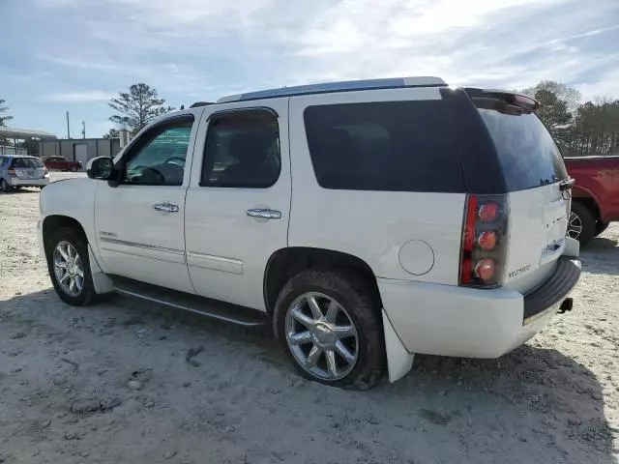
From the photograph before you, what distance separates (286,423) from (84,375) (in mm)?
1577

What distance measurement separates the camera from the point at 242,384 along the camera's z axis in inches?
137

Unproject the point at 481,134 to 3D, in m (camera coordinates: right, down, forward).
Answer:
(0.94, -0.53, 2.79)

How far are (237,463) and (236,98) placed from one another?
2.61m

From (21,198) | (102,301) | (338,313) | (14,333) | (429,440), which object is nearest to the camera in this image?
(429,440)

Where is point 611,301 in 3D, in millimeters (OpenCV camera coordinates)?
(3113, 712, 5230)

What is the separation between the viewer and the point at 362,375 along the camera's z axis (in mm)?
3227

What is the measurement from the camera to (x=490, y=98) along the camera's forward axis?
9.72 feet

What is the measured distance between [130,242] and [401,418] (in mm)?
2708

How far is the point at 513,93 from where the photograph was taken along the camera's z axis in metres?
3.15

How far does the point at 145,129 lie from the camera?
173 inches

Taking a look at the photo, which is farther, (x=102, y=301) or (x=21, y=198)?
(x=21, y=198)

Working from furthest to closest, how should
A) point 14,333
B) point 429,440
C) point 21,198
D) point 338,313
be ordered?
1. point 21,198
2. point 14,333
3. point 338,313
4. point 429,440

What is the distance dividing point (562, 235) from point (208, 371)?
8.94 feet

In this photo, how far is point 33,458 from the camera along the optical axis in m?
2.66

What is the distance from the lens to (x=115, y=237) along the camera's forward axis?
4535 mm

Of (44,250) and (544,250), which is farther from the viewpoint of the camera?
(44,250)

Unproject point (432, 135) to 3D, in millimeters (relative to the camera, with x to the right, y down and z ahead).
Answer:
(706, -551, 2906)

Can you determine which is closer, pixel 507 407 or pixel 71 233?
pixel 507 407

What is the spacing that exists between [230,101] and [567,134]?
34208 mm

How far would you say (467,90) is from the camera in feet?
9.51

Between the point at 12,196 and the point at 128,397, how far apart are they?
59.9 feet

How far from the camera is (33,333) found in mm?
4391
